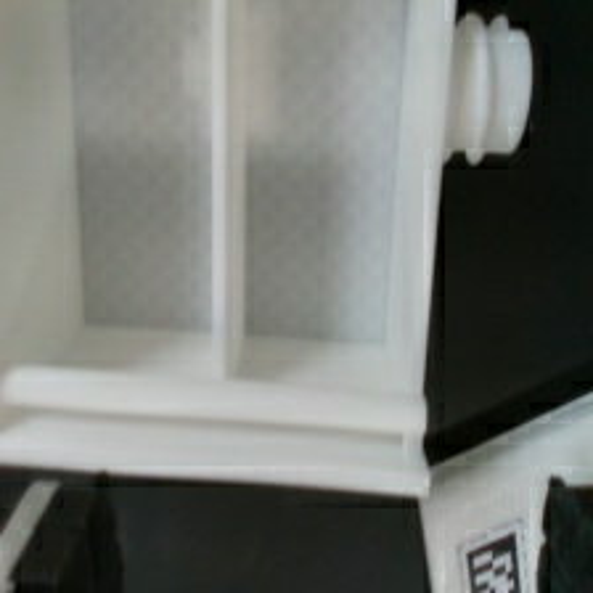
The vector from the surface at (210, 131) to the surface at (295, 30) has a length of 39 mm.
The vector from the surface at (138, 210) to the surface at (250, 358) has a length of 56 mm.
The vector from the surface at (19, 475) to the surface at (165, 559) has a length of 68 mm.
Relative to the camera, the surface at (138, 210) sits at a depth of 168 mm.
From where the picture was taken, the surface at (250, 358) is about 167 mm away.
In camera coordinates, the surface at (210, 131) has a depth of 163 mm.
